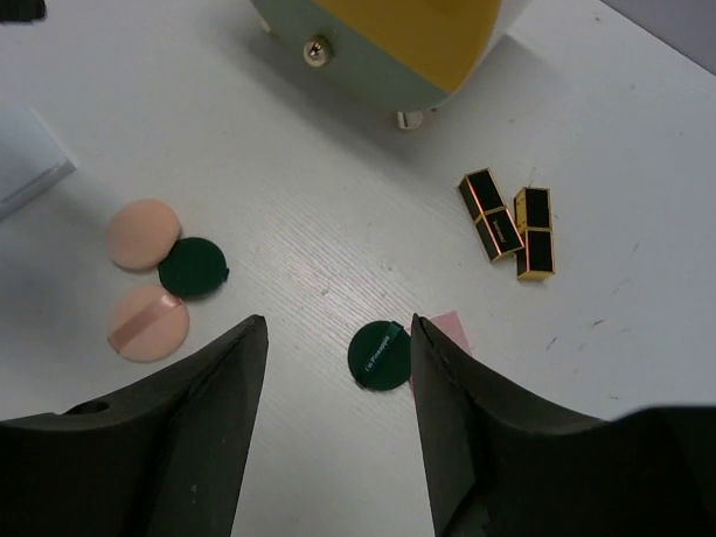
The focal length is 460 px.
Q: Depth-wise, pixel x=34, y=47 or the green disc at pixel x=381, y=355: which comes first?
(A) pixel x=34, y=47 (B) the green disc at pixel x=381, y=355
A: (B) the green disc at pixel x=381, y=355
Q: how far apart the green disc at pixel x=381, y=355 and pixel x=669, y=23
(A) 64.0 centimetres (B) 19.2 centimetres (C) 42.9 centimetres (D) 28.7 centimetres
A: (C) 42.9 centimetres
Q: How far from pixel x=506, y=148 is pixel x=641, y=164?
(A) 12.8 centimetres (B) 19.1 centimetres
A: (A) 12.8 centimetres
